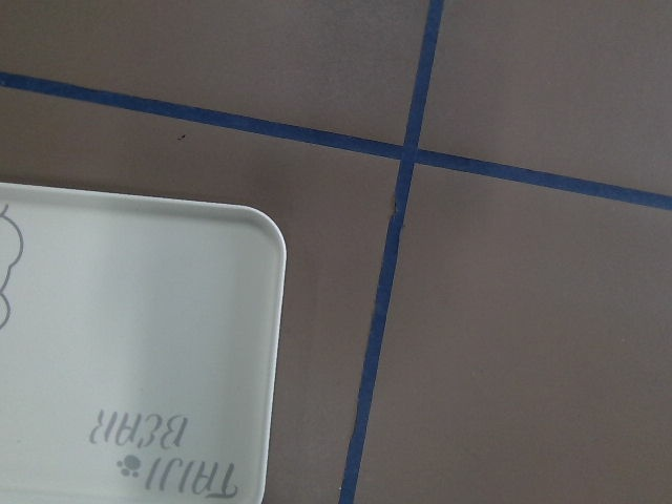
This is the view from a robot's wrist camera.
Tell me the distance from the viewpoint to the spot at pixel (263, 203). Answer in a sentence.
The z-distance from the camera to the spot at pixel (263, 203) is 34 cm.
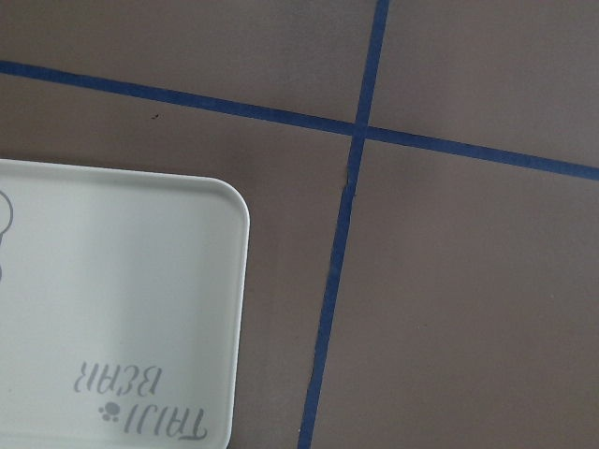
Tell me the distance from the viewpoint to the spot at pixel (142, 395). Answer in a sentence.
The z-distance from the camera to the spot at pixel (142, 395) is 34 cm.
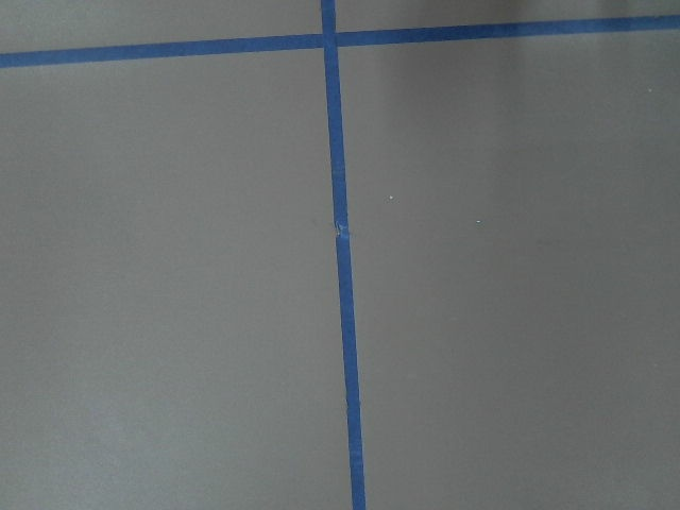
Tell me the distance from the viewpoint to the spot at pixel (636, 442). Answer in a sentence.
The z-distance from the camera to the spot at pixel (636, 442) is 37 cm.
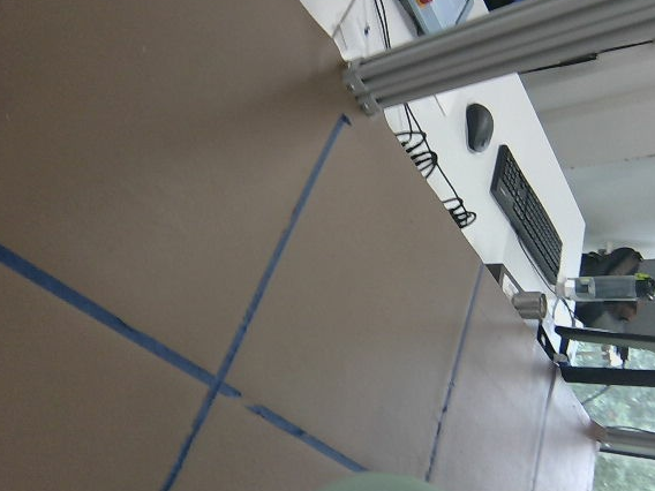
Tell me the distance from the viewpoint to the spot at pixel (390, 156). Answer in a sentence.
The z-distance from the camera to the spot at pixel (390, 156) is 71 cm.
